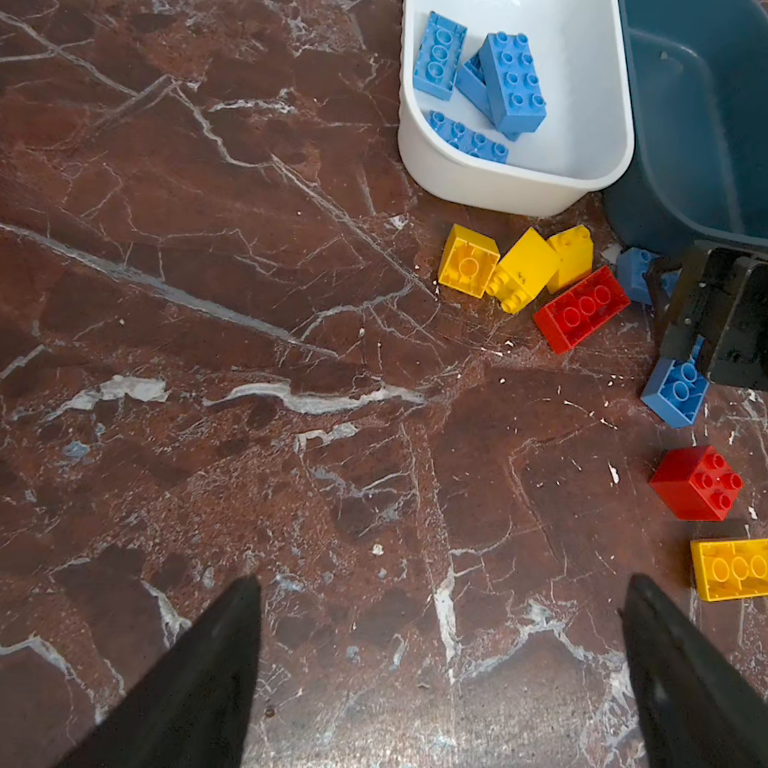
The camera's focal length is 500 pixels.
1. From the camera's view, to reach the yellow block located at (737,567), which way must the blue brick located at (507,63) travel horizontally?
right
2. I need the yellow block located at (737,567) at the small yellow brick located at (572,241). Do I move it left or right in the picture?
left
3. Does a forward move of 10 inches take the gripper's fingertips past the yellow block located at (737,567)? Write 1 for yes and 0 for no.
1
4. In the camera frame, which vertical direction should the end effector take to move away from the blue brick located at (507,63): up or down?
down
